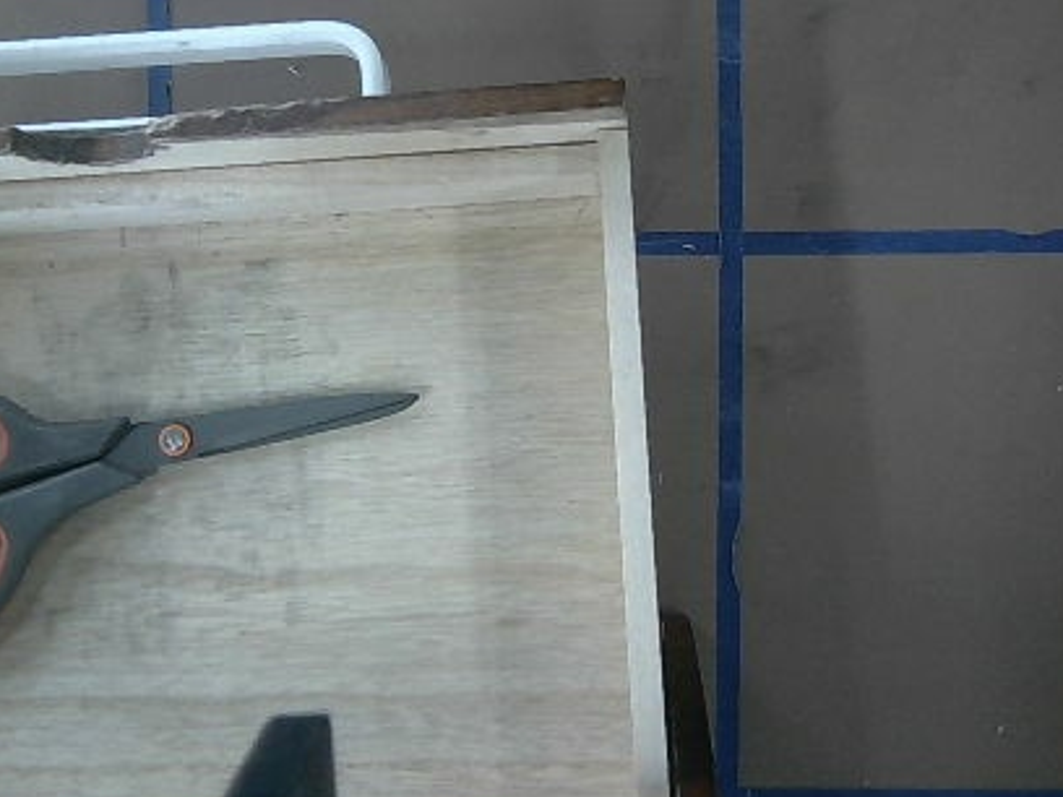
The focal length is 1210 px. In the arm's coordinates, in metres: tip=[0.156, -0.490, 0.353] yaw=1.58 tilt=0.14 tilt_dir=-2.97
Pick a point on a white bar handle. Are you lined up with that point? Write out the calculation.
White bar handle: pixel (300, 40)
Where the gripper would land: (661, 455)
Gap right in the picture ≈ -0.112 m
Gap up in the picture ≈ 0.146 m
Picture right, in the arm's axes = (cos(yaw), sin(yaw)) = (cos(1.58), sin(1.58)) = (-0.009, 1.000)
Picture up, in the arm's axes = (-sin(yaw), cos(yaw)) = (-1.000, -0.009)
Move = gap right × picture right + gap up × picture up = -0.112 × (-0.009, 1.000) + 0.146 × (-1.000, -0.009) = (-0.145, -0.113) m
Target = tip + move = (0.156, -0.490) + (-0.145, -0.113) = (0.011, -0.603) m
Length of the move = √((-0.145)² + (-0.113)²) = 0.184 m
Lined up (within 0.02 m)? 0.184 ≥ 0.02, so no
